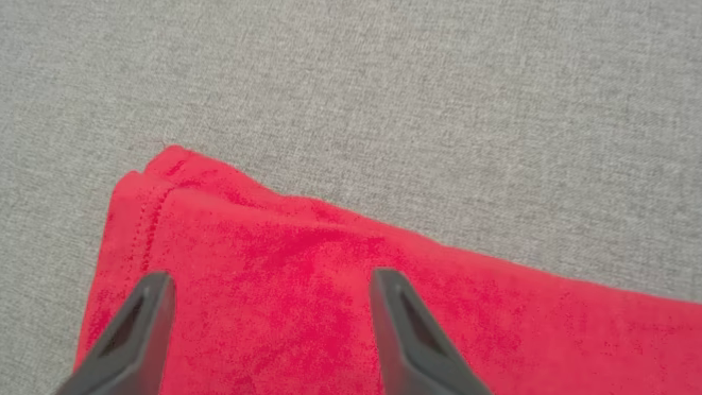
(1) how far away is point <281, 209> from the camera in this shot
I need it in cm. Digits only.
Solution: 18.9
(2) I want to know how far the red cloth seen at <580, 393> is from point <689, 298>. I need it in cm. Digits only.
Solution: 6.0
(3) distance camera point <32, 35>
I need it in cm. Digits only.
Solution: 26.1
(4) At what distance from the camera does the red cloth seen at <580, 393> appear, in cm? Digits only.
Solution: 14.3
